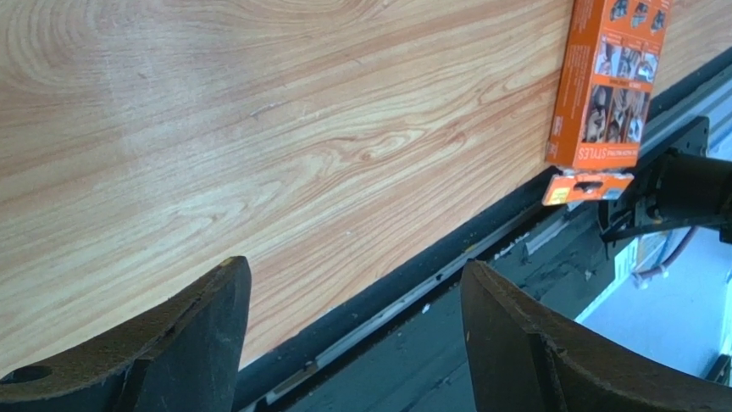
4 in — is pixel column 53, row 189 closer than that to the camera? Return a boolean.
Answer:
False
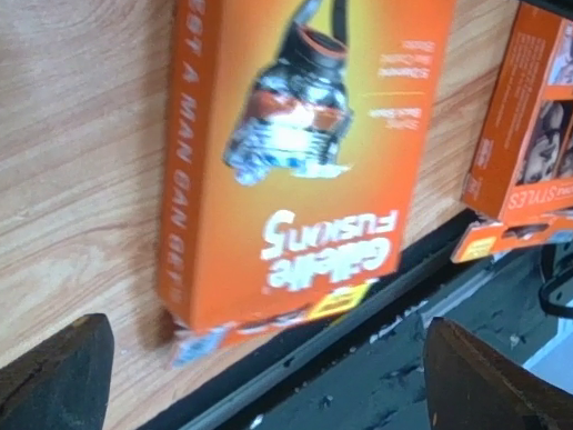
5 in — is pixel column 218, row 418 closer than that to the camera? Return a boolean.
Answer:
False
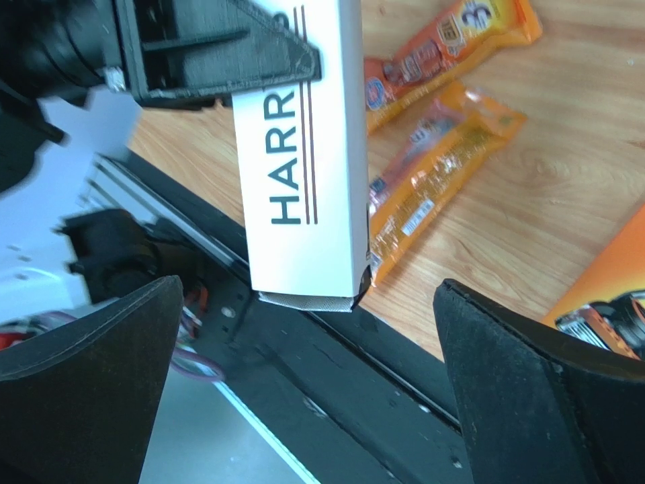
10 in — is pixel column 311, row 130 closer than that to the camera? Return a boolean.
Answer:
True
